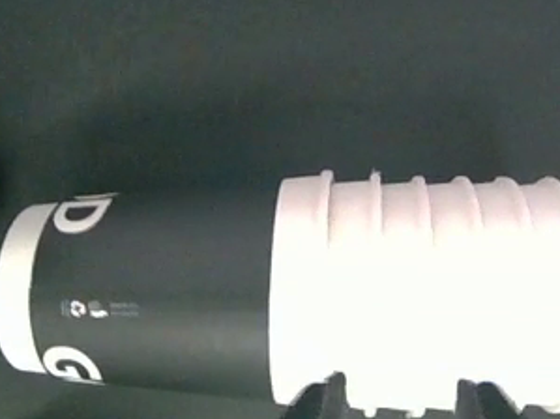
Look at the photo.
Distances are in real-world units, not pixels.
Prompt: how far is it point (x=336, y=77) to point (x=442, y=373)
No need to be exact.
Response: 146 millimeters

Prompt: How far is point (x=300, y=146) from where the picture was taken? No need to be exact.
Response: Somewhere near 320 millimeters.

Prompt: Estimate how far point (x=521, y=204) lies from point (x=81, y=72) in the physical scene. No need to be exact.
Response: ~193 millimeters

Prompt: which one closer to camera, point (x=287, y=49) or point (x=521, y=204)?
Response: Point (x=521, y=204) is closer.

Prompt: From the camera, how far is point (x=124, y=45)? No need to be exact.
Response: The depth is 319 millimeters.

